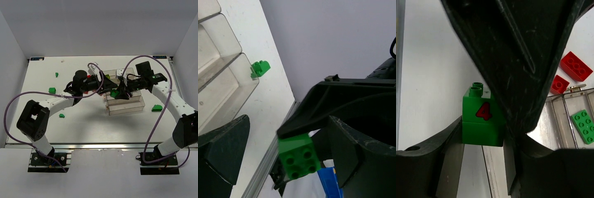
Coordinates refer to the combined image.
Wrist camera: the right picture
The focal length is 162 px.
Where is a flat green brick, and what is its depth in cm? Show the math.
Location: (585, 126)
Opposite edges: (577, 112), (593, 141)
Apparent span = √((593 - 577)² + (141 - 112)²) = 33 px
Real span ≈ 6.4 cm
Depth = focal length × real span / apparent span = 162 × 6.4 / 33 = 31.4 cm
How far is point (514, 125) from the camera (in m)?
0.090
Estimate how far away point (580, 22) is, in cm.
37.5
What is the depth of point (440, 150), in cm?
7.6
